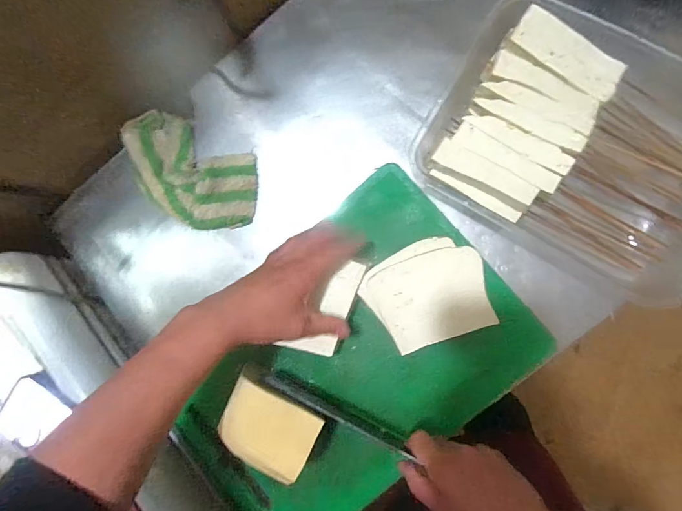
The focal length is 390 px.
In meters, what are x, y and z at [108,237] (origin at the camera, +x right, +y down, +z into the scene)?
(-0.353, -0.027, 0.595)

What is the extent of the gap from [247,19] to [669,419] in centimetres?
157.8

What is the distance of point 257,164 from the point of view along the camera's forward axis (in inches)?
22.09

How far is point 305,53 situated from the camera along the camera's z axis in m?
0.559

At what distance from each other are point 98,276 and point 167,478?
0.308 m

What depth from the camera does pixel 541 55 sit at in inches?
17.57

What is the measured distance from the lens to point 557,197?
508 millimetres

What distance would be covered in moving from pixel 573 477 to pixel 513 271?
3.628 feet

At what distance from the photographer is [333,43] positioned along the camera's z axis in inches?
21.72

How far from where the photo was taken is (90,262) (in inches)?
23.53

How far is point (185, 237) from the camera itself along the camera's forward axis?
0.565 meters

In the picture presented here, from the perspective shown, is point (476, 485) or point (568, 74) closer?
point (476, 485)

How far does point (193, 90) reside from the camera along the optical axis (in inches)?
22.92

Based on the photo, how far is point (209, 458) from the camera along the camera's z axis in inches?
20.69

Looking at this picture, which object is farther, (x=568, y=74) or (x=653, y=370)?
(x=653, y=370)

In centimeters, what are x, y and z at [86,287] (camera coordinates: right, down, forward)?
(-39.1, 4.9, 60.3)

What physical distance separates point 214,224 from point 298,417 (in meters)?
0.289

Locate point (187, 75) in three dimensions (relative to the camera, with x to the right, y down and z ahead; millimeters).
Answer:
(-223, -263, 572)

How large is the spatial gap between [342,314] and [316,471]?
229 mm

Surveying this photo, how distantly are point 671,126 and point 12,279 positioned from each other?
85.0 cm

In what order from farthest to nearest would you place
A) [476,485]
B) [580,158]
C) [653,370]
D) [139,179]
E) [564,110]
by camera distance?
1. [653,370]
2. [139,179]
3. [580,158]
4. [564,110]
5. [476,485]

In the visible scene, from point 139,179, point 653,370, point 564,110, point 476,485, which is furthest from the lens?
point 653,370

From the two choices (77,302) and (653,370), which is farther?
(653,370)
